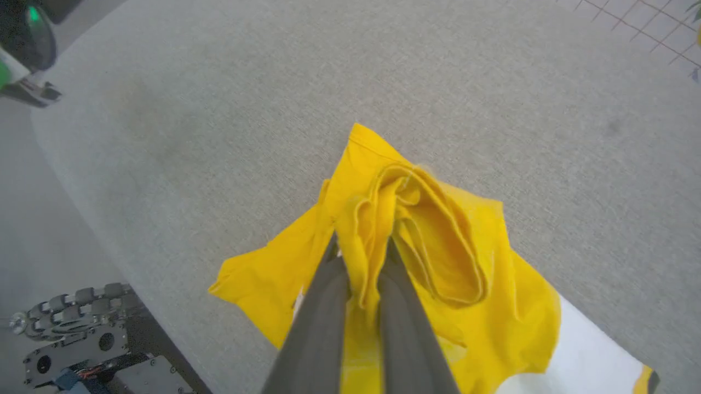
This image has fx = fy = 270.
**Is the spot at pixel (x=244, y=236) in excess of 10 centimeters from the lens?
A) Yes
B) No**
A

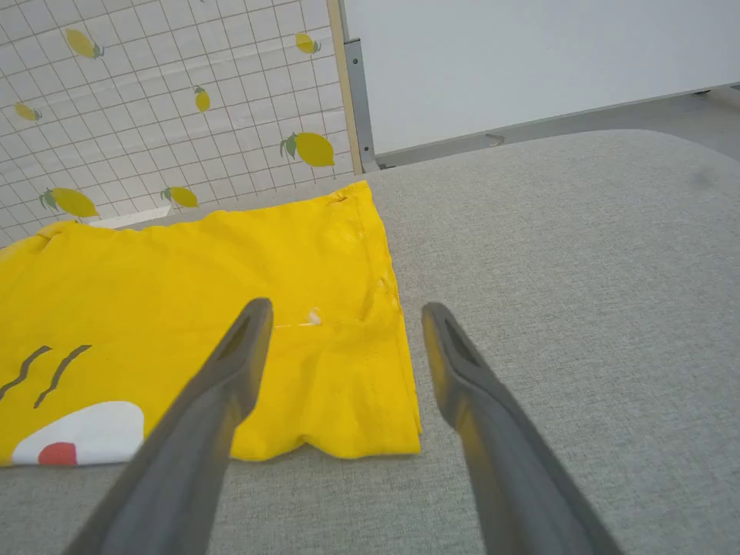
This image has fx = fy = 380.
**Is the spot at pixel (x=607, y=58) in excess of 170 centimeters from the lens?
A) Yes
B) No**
B

